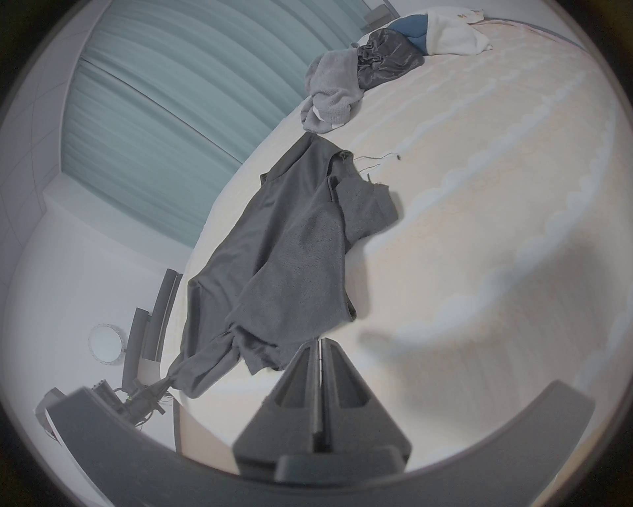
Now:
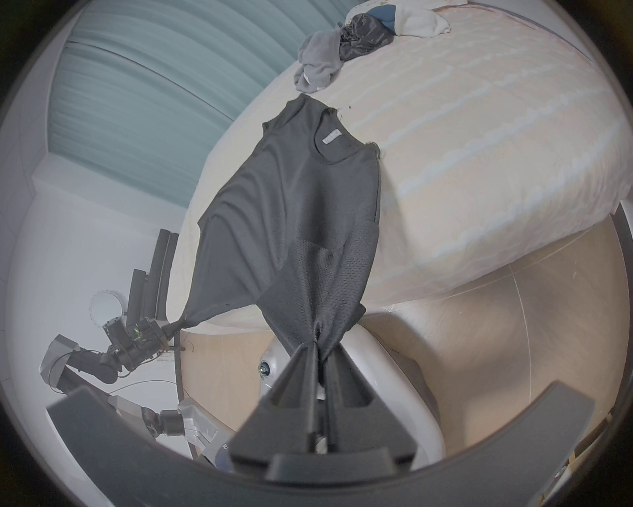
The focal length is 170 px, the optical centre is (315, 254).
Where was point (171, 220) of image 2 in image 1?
[178, 261]
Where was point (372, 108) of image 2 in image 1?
[446, 160]
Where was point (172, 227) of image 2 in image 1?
[179, 268]
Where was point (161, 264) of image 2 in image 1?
[164, 307]
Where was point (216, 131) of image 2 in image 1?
[223, 173]
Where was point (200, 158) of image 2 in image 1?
[208, 200]
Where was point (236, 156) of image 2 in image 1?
[231, 212]
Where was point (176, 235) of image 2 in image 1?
[182, 275]
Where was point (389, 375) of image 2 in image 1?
out of view
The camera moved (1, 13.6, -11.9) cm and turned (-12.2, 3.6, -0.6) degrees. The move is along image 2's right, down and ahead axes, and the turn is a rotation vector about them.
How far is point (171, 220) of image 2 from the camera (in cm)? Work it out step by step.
Same point in image 1: (178, 261)
Lens distortion: too large to triangulate
Depth ≈ 201.0 cm
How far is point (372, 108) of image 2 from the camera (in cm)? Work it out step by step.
Same point in image 1: (446, 160)
Lens distortion: too large to triangulate
Depth ≈ 21.3 cm
